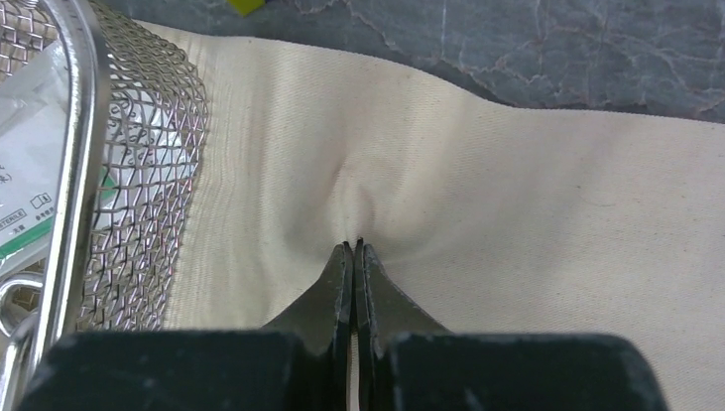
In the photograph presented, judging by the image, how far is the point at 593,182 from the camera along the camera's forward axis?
143mm

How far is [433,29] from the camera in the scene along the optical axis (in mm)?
144

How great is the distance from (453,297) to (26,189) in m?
0.14

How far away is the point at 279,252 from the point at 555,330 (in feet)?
0.33

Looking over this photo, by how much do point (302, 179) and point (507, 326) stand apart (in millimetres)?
87

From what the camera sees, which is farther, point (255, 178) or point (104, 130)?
point (255, 178)

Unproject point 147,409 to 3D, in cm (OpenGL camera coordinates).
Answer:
(-1.5, -1.5, -3.0)

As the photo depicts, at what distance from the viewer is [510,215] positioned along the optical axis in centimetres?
14.5

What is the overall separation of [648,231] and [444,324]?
7.5 cm

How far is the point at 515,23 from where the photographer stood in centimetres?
14.2

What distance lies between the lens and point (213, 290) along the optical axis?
5.94 inches

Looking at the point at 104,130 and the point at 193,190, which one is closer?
the point at 104,130

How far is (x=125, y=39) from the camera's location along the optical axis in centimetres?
10.1

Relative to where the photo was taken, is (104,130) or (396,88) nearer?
(104,130)

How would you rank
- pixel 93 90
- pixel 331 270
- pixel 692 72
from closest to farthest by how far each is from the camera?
pixel 93 90, pixel 331 270, pixel 692 72

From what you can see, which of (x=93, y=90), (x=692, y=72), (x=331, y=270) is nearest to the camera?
(x=93, y=90)

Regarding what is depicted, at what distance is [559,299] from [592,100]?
0.223ft

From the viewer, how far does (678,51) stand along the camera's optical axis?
0.460ft

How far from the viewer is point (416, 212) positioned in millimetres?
146

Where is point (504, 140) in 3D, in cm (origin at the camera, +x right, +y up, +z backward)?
(4.8, 2.2, -14.4)

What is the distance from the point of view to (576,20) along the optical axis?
0.14 m

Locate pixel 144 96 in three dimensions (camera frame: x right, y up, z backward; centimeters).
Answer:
(-5.5, 2.7, -10.6)

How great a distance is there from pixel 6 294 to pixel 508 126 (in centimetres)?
17.2
